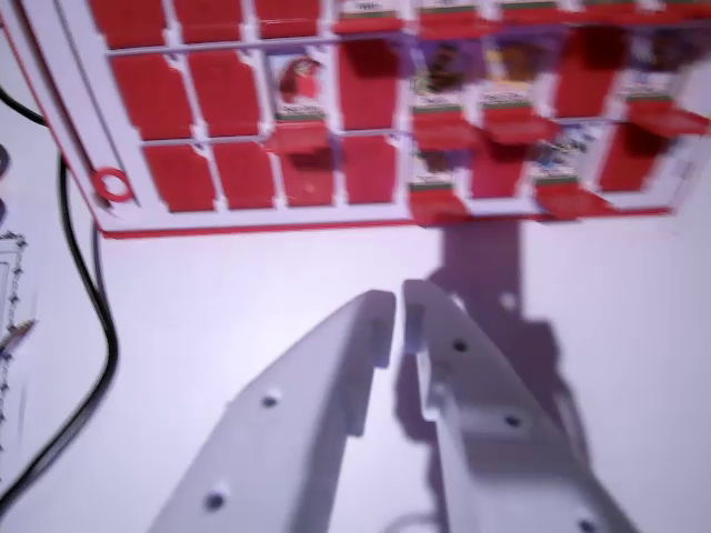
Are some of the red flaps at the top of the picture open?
Yes, several are open.
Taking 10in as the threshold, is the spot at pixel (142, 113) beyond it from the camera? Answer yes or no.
no
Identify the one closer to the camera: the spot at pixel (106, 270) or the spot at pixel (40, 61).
the spot at pixel (40, 61)
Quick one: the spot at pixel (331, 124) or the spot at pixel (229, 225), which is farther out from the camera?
the spot at pixel (229, 225)
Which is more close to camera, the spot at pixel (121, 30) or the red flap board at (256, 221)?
the spot at pixel (121, 30)
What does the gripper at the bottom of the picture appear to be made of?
Light-coloured rigid plastic
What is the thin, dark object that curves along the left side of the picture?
It is a black cable.
